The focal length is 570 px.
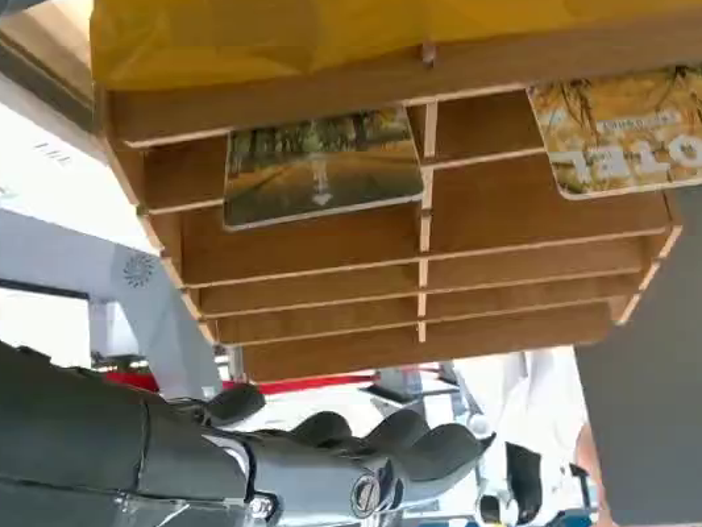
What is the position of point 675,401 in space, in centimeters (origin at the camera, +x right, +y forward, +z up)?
(19.2, 34.2, -8.2)

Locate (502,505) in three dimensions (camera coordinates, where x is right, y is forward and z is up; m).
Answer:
(0.494, 1.856, -0.793)

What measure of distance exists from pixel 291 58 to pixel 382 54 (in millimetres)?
27

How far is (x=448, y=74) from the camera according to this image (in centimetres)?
16.9

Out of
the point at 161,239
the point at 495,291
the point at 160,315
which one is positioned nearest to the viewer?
the point at 161,239

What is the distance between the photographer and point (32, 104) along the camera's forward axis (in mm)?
222

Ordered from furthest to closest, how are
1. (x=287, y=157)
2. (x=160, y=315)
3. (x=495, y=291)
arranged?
1. (x=160, y=315)
2. (x=495, y=291)
3. (x=287, y=157)

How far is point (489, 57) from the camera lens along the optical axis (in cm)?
17.0

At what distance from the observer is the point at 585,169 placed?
0.155 metres

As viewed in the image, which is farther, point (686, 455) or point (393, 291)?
point (686, 455)

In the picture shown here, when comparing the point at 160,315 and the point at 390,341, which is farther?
the point at 160,315

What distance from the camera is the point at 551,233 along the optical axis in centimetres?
23.0

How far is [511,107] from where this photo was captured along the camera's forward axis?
195 mm

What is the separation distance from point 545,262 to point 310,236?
104mm

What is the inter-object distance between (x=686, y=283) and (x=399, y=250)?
23.6 centimetres

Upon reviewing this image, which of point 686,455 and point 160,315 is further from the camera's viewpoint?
point 160,315

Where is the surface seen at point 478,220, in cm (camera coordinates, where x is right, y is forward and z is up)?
(5.1, 23.3, 1.7)

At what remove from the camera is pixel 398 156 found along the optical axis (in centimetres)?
15.6

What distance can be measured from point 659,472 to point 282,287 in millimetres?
248

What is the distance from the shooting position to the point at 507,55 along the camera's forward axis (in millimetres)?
169

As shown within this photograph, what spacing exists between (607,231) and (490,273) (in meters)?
0.049

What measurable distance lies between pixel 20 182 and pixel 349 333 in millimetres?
179

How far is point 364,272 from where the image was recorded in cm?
25.1
